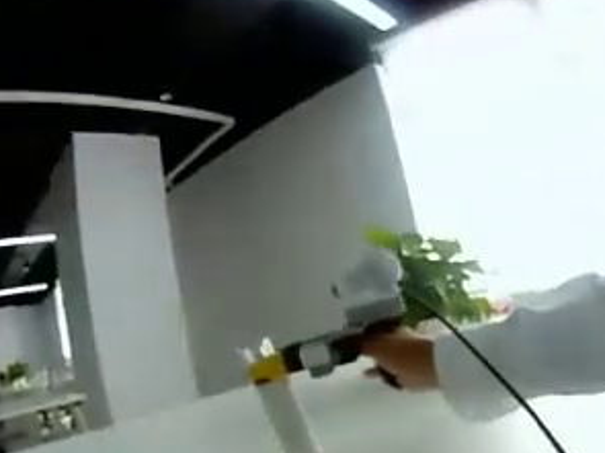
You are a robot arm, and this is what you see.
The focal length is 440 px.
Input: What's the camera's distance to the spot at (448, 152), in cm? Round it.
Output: 226 centimetres
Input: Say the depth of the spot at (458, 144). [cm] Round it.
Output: 223 centimetres
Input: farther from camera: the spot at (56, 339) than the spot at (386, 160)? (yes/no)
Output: yes
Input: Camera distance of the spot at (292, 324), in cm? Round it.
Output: 274 centimetres
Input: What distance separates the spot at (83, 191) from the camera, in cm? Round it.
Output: 266 centimetres
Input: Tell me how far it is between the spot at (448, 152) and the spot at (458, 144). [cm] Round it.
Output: 8 centimetres
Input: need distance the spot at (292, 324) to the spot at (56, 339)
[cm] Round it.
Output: 274 centimetres
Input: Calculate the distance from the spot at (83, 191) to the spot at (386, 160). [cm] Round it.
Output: 192 centimetres
